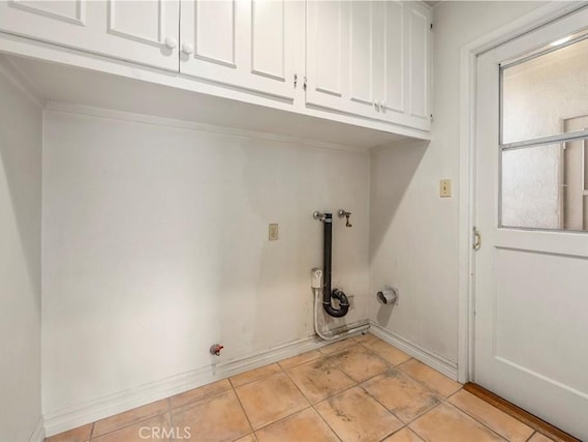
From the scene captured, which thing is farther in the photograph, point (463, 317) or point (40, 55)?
point (463, 317)

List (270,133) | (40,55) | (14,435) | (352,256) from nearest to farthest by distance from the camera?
(40,55)
(14,435)
(270,133)
(352,256)

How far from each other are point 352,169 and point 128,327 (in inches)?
73.7

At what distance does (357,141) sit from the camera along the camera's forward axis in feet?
6.42

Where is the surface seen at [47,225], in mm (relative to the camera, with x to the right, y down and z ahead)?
(-1173, 19, 1263)

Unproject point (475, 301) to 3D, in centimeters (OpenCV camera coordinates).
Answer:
(112, 49, 157)

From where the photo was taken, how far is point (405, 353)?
6.33 ft

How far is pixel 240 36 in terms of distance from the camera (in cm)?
113

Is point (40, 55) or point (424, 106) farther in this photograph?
point (424, 106)

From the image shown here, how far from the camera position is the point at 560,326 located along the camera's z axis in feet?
4.09

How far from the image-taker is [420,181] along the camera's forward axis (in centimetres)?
184

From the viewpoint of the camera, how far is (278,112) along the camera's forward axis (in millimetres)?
1315

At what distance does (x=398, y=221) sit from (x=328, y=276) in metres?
0.70

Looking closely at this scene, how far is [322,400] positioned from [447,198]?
144 cm

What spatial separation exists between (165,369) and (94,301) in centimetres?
55

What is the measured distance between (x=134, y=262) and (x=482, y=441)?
6.33ft

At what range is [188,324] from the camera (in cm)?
158

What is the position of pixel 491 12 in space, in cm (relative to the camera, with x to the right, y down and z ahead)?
(110, -115, 142)

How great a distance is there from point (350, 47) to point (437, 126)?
778 millimetres

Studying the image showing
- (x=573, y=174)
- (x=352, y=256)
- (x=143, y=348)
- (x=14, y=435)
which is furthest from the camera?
(x=352, y=256)

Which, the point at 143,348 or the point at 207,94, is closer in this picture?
the point at 207,94

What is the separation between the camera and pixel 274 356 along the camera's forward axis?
1847 millimetres

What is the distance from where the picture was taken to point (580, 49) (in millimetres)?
1181
